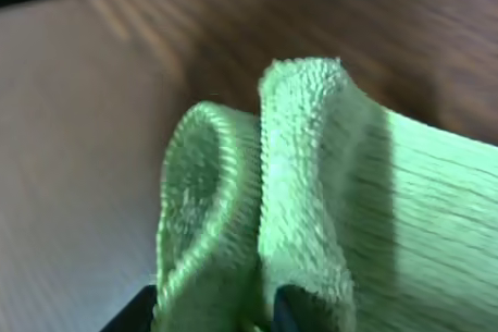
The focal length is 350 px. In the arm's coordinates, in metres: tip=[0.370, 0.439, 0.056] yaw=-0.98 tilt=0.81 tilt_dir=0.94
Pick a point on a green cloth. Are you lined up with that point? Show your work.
Green cloth: at (444, 213)
Spot straight below the gripper: (265, 310)
Error right in the picture: about 0.071 m
Error up in the picture: about 0.033 m
Picture right, in the arm's axes = (cos(yaw), sin(yaw)) = (cos(-0.98), sin(-0.98)) = (0.557, -0.830)
Picture up, in the arm's axes = (-sin(yaw), cos(yaw)) = (0.830, 0.557)
Move = error right * picture right + error up * picture up = 0.071 * (0.557, -0.830) + 0.033 * (0.830, 0.557) = (0.067, -0.041) m
Goal = tip + move = (0.370, 0.439) + (0.067, -0.041) = (0.437, 0.398) m
Length of the move = sqrt(0.067^2 + (-0.041)^2) = 0.079 m
Lined up (within 0.02 m)? 0.079 >= 0.02, so no
